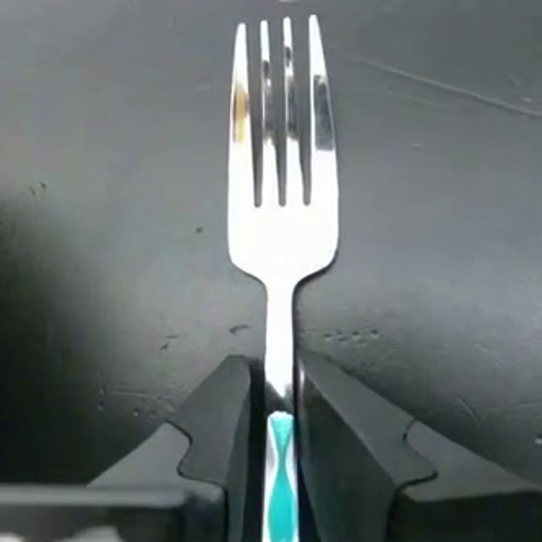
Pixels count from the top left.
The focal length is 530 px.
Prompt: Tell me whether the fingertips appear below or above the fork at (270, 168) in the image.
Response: Below.

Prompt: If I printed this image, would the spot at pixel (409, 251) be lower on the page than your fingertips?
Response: No.

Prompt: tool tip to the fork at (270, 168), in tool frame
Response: Right: 0.000 meters, then up: 0.039 meters, then forward: 0.017 meters.

